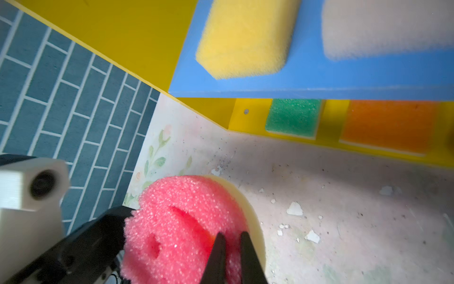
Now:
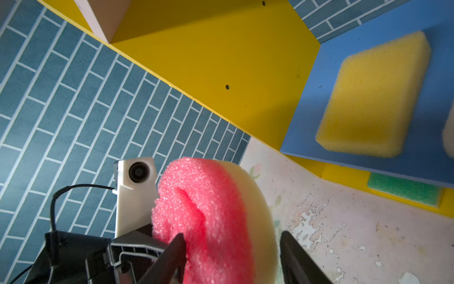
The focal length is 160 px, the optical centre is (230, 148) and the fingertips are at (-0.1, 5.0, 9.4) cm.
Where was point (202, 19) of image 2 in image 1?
out of view
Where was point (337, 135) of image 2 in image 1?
[216, 45]
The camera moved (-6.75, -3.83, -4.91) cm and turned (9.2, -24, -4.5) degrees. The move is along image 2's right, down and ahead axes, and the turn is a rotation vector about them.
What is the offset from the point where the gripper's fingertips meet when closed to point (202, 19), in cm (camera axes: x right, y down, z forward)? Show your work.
In image 1: out of view, so can't triangulate
Depth ≈ 19.6 cm
Right of the camera ≈ -3.5 cm
Down from the camera ≈ -14.8 cm
Offset = (right, down, depth) − fingertips = (-3.5, -14.8, 19.6) − (-0.1, 5.0, 9.4) = (-3.4, -19.8, 10.2) cm
If I closed now, would that point be between the fingertips? no
